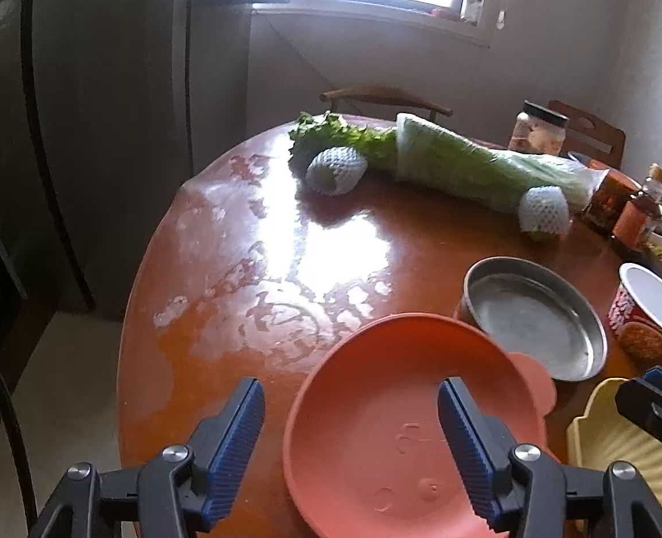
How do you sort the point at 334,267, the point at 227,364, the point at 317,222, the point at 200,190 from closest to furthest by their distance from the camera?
1. the point at 227,364
2. the point at 334,267
3. the point at 317,222
4. the point at 200,190

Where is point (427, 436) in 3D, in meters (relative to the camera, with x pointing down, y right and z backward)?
(0.094, 0.054, -0.176)

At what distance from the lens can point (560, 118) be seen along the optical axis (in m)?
0.482

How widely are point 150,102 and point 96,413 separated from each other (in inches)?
35.46

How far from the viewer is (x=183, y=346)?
213mm

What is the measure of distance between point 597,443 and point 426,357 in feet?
0.469

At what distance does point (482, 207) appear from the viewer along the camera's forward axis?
417 millimetres

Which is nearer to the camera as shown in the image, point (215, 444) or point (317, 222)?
point (215, 444)

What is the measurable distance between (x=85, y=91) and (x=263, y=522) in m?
0.937

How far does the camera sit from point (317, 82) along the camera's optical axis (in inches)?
47.98

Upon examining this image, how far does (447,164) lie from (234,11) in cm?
93.5

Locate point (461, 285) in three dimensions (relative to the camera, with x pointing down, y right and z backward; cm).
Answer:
(1.4, 11.3, -29.0)

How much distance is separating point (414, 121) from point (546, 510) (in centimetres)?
40.2

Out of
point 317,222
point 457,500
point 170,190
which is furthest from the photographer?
point 170,190

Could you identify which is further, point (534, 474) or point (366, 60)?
point (366, 60)

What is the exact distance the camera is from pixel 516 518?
54 millimetres

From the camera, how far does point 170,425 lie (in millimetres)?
169

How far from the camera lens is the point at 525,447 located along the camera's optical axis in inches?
2.74

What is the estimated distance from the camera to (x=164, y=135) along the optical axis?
70.9 centimetres

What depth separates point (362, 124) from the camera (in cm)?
64.5

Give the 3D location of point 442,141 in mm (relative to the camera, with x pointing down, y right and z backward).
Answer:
(-151, 128, -376)

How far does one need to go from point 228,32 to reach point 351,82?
0.530m

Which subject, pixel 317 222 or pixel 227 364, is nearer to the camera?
pixel 227 364
